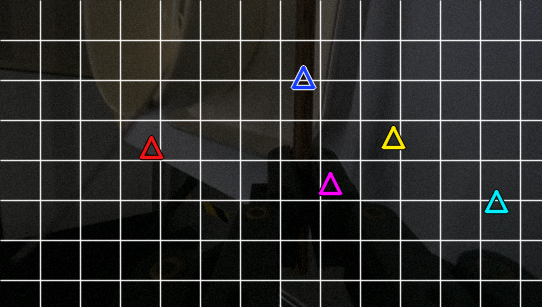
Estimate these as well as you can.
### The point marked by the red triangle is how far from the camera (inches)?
Its depth is about 10.8 inches.

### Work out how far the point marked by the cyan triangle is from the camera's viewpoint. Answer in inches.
Looks like 4.0 inches.

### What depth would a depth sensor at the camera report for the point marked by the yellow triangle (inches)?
I'd estimate 4.9 inches.

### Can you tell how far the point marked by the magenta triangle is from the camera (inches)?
3.1 inches.

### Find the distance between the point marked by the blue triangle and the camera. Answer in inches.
Roughly 3.4 inches.

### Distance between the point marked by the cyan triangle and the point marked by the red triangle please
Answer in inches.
Roughly 10.5 inches.

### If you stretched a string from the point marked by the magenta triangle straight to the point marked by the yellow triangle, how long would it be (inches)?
Around 2.4 inches, point to point.

